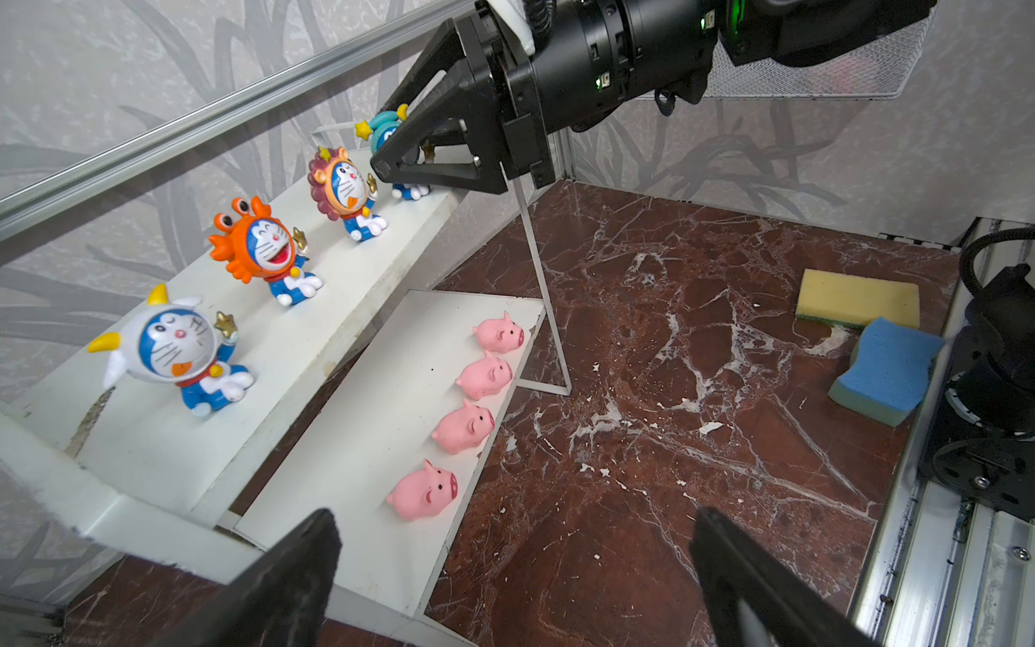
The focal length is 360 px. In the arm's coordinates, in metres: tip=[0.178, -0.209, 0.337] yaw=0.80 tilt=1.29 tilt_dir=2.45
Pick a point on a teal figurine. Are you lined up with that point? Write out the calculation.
Teal figurine: at (387, 119)
Going straight down, the gripper lands: below the image
Error right in the image ≈ -0.064 m
Error up in the image ≈ 0.207 m
Image right, in the arm's axes = (cos(yaw), sin(yaw)) = (cos(0.80), sin(0.80)) = (0.697, 0.717)
Image up, in the arm's axes = (-sin(yaw), cos(yaw)) = (-0.717, 0.697)
Move = error right × image right + error up × image up = -0.064 × (0.697, 0.717) + 0.207 × (-0.717, 0.697) = (-0.193, 0.098) m
New position = tip + move = (0.178, -0.209) + (-0.193, 0.098) = (-0.015, -0.111) m
Distance to move = √((-0.193)² + 0.098²) = 0.216 m
Lined up (within 0.02 m)? 0.216 ≥ 0.02, so no
